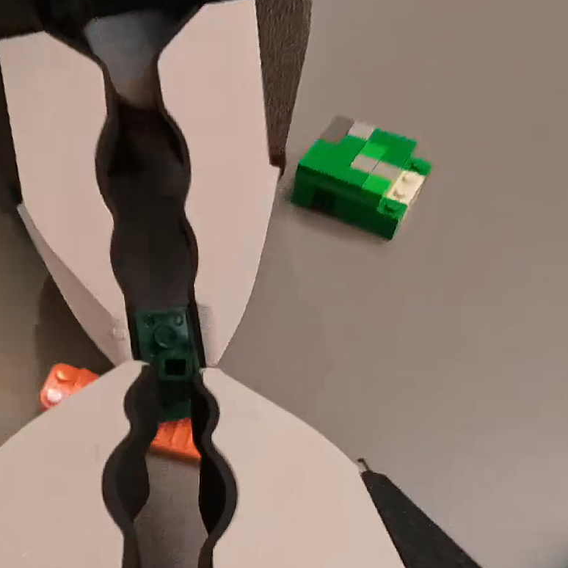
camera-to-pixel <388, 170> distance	23.2 centimeters
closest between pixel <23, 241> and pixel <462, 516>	pixel <462, 516>
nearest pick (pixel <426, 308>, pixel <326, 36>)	pixel <426, 308>
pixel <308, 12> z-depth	17.0 centimeters
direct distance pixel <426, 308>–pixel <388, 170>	5.2 centimeters
